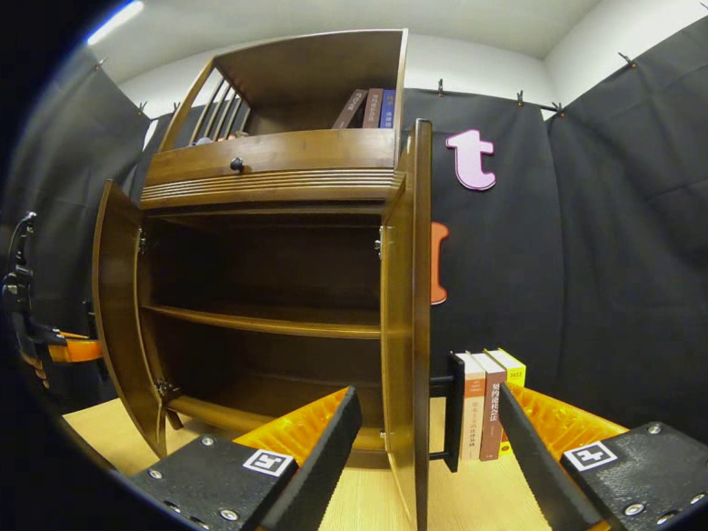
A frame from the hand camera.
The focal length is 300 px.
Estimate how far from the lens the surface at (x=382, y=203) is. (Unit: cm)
It's roughly 40.5 centimetres from the lens.
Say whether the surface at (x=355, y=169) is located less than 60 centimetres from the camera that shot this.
Yes
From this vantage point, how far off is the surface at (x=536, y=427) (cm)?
Roughly 8.5 centimetres from the viewpoint.
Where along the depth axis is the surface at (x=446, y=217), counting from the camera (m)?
It's about 0.833 metres away.
